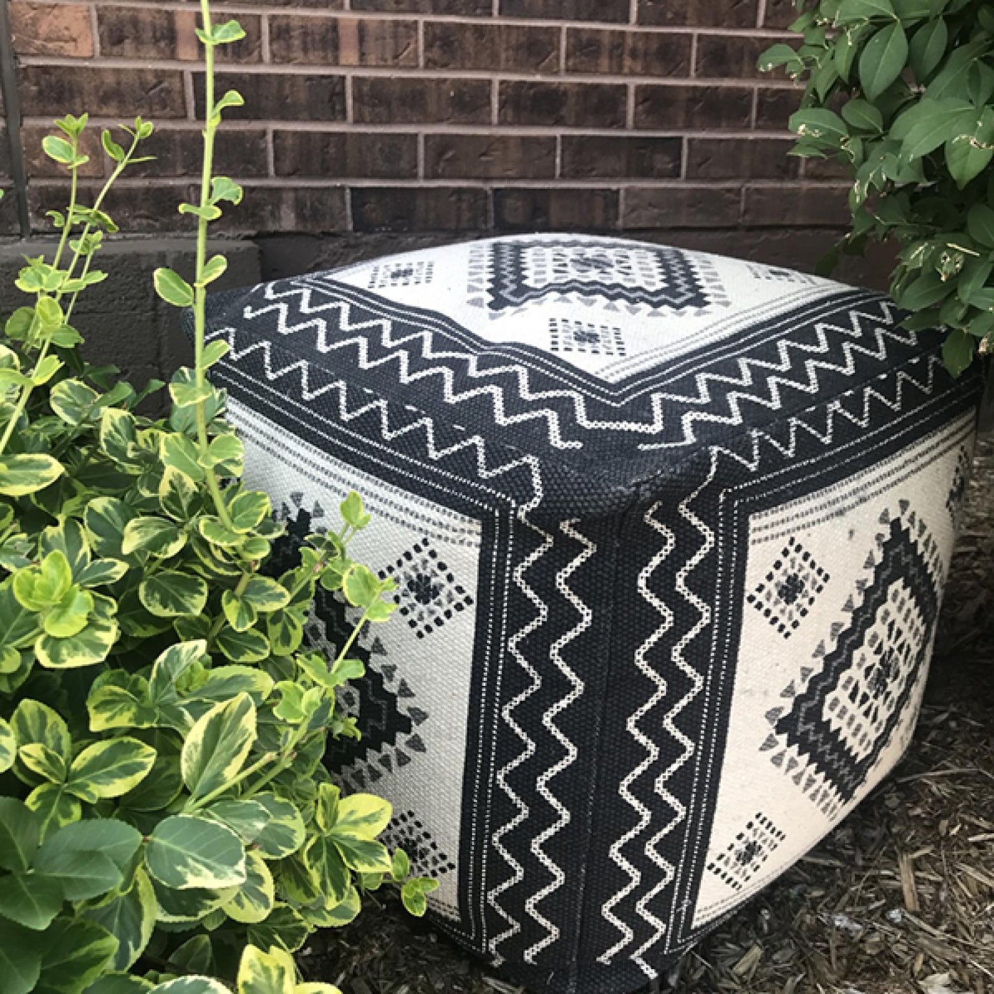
Does the dark brown brick seen at (100, 91) lie farther from the camera than the spot at pixel (803, 323)? (Y/N)
Answer:
Y
Depth reading at the spot at pixel (342, 468)? Answer in cm.
Answer:
The spot at pixel (342, 468) sits about 141 cm away.
what depth is the spot at pixel (977, 554) at
Answer in cm.
Answer:
Depth: 216 cm.
How far into the scene is the spot at pixel (604, 96), counting from the camera? Answer in cm.
Answer:
Roughly 220 cm from the viewpoint.
